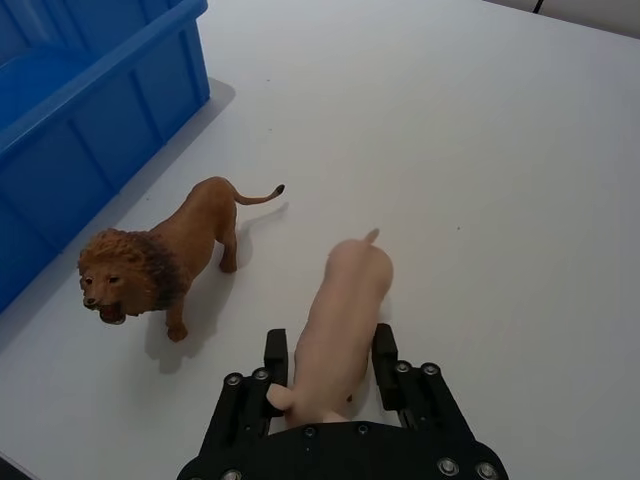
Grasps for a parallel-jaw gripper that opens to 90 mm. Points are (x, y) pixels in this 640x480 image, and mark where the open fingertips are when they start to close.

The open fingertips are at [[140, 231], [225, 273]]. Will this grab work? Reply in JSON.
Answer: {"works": true}

